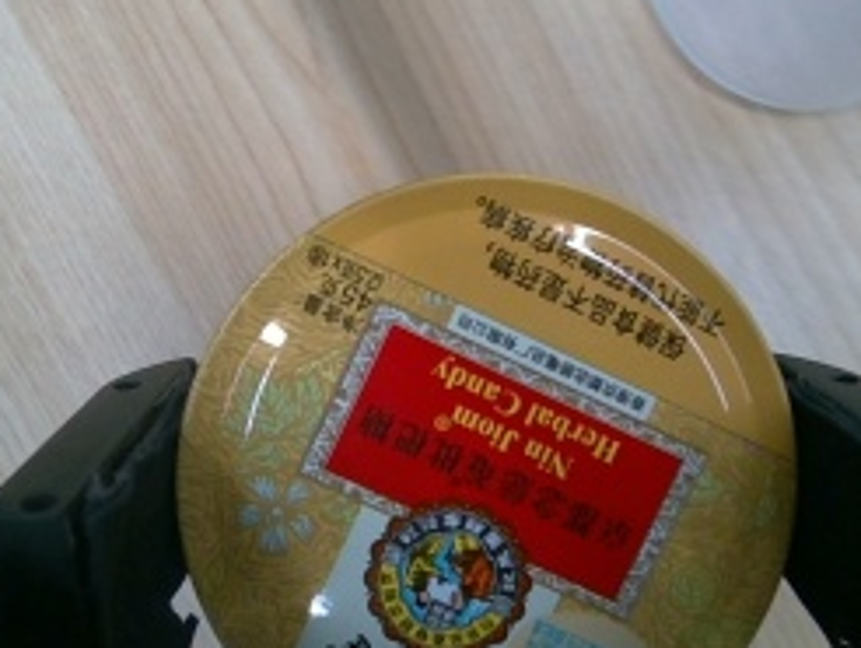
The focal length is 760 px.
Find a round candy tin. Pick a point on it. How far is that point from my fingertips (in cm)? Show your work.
Where the fingertips would meet: pixel (471, 405), depth: about 11.2 cm
Round candy tin: pixel (488, 443), depth: about 8.0 cm
Forward = object depth - fingertip depth = 8.0 - 11.2 = -3.2 cm
Right of the fingertips: about -0.1 cm
Down from the fingertips: about 0.2 cm
Straight-line distance = sqrt(forward^2 + right^2 + down^2) = sqrt((-3.2)^2 + (-0.1)^2 + 0.2^2) = 3.2 cm
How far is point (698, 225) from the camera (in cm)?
13.0
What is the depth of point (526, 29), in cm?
12.7
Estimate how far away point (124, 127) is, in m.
0.125
